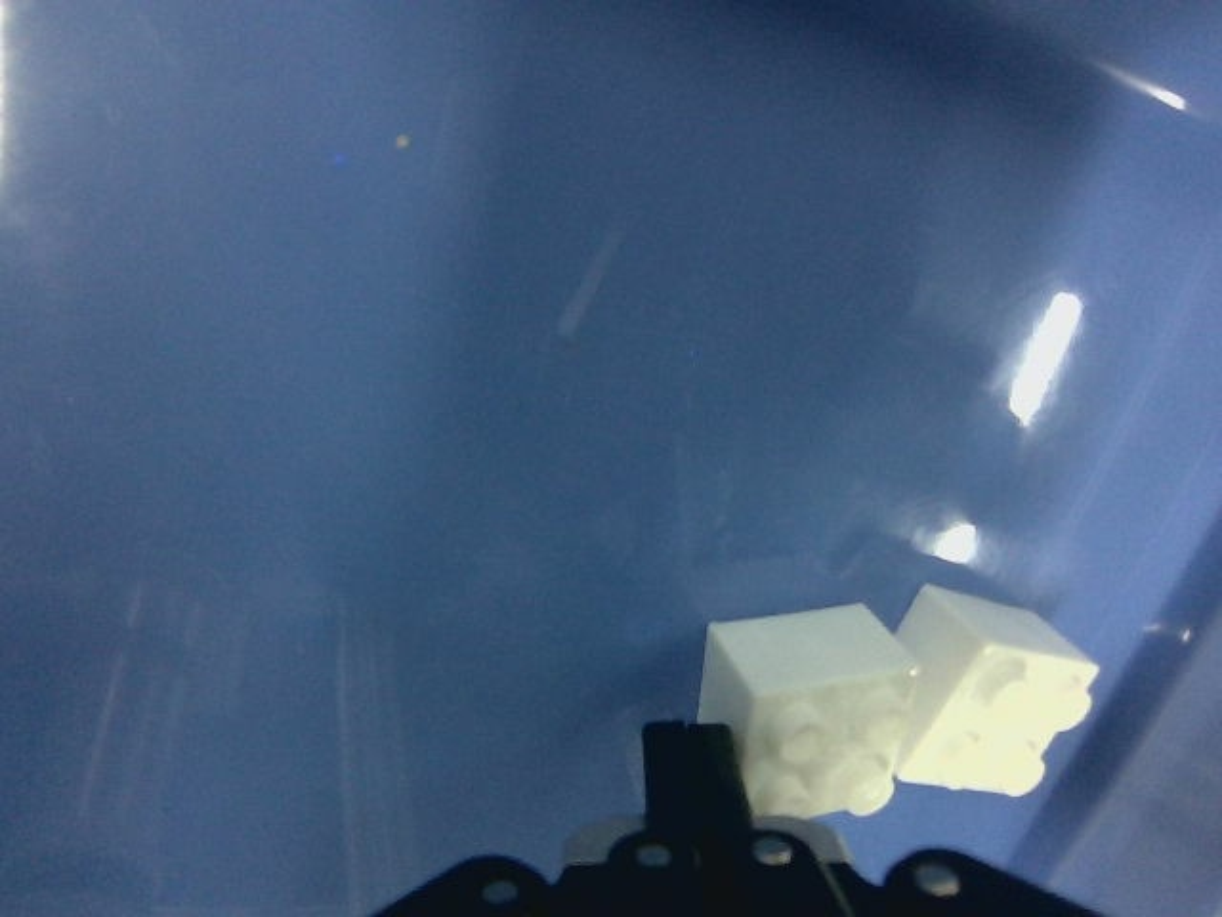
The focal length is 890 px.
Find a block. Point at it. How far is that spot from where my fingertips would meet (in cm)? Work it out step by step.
Where the fingertips would meet: at (684, 779), depth: about 16.0 cm
Block: at (808, 686), depth: about 14.1 cm
Forward = object depth - fingertip depth = 14.1 - 16.0 = -1.9 cm
Right of the fingertips: about 1.8 cm
Down from the fingertips: about -2.2 cm
Distance = sqrt(forward^2 + right^2 + down^2) = sqrt((-1.9)^2 + 1.8^2 + (-2.2)^2) = 3.4 cm
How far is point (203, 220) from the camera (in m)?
0.11
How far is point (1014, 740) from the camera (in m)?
0.17
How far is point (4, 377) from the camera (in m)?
0.11
